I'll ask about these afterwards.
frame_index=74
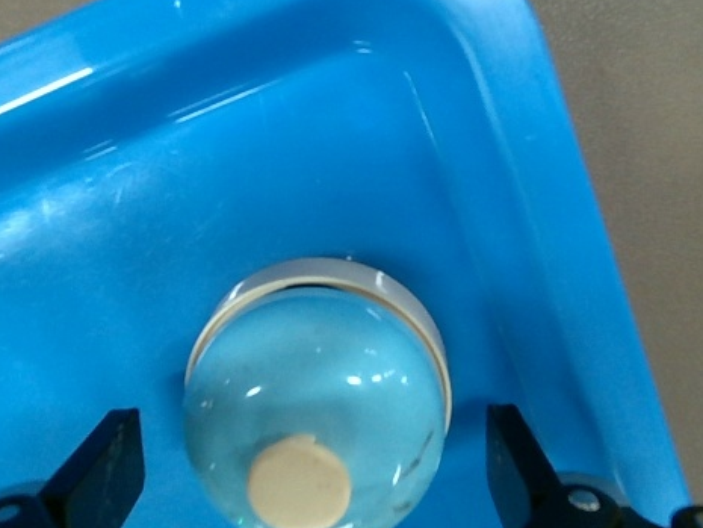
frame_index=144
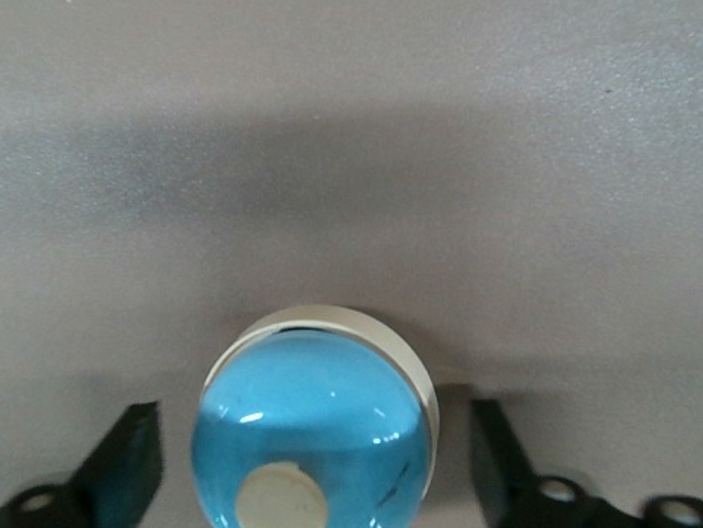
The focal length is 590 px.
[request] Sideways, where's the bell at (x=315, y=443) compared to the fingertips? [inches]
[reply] Right: 0.1 in.
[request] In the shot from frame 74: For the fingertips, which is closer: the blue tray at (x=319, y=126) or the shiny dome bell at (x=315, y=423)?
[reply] The shiny dome bell.
